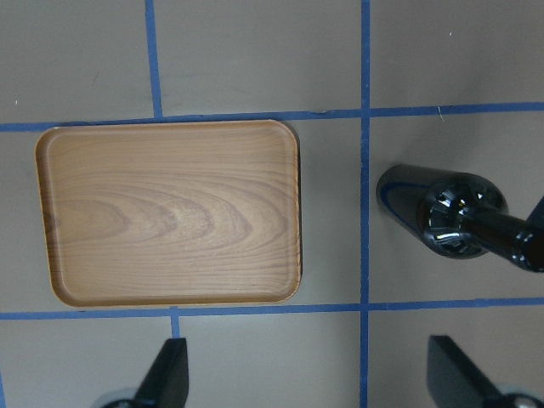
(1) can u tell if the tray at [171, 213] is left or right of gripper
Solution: left
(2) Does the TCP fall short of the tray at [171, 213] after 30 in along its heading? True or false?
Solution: false
